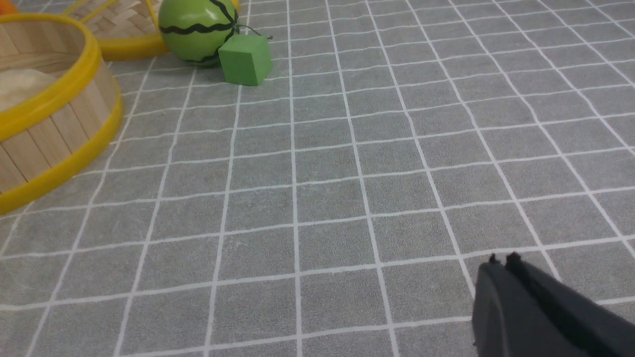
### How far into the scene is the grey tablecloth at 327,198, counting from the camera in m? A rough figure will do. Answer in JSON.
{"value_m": 0.31}

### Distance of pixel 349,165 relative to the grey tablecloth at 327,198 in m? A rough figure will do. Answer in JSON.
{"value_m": 0.04}

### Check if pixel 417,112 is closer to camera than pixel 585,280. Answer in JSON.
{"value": false}

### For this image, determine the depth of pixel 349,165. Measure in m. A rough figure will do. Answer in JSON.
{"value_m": 0.33}

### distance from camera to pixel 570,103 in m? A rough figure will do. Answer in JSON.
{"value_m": 0.37}

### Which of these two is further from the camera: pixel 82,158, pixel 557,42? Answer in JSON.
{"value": "pixel 557,42"}

